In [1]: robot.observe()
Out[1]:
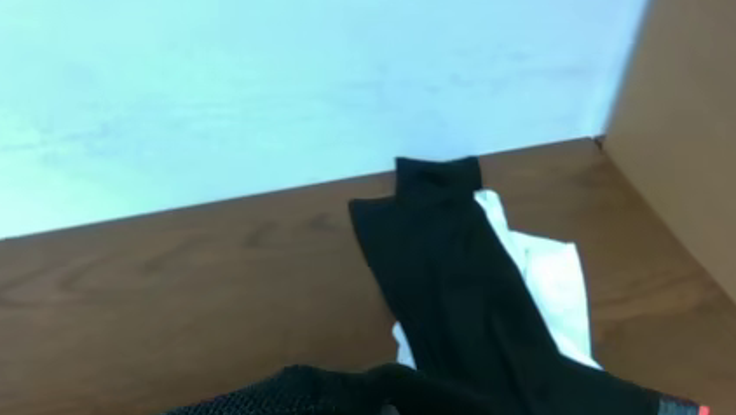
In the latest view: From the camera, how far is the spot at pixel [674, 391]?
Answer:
~58.5 centimeters
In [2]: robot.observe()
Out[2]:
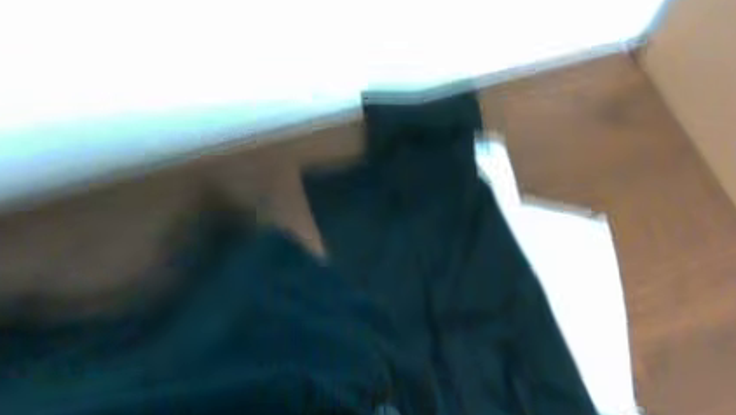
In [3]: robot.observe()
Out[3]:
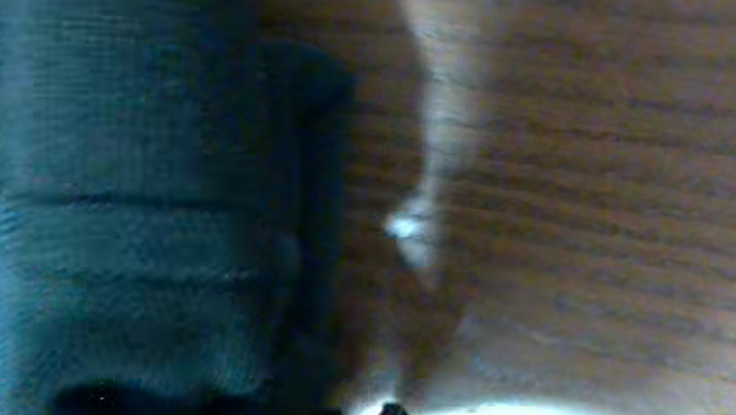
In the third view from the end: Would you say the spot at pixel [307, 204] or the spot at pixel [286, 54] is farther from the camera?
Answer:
The spot at pixel [307, 204]
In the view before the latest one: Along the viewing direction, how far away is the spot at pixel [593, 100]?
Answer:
~62.8 centimeters
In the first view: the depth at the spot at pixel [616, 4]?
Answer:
~75.4 centimeters
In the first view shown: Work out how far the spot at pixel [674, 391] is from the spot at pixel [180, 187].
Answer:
~65.0 centimeters
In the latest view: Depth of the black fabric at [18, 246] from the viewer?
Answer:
~7.7 centimeters
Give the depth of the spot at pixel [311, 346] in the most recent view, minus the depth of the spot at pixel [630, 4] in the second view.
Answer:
-52.0 centimeters
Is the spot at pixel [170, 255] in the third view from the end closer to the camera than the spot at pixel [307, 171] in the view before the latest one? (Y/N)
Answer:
N
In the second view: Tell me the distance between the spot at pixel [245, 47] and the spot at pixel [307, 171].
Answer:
~14.0 centimeters
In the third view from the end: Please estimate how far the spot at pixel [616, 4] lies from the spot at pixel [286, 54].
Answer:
~43.4 centimeters
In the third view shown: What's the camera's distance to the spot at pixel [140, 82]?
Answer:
~7.4 centimeters
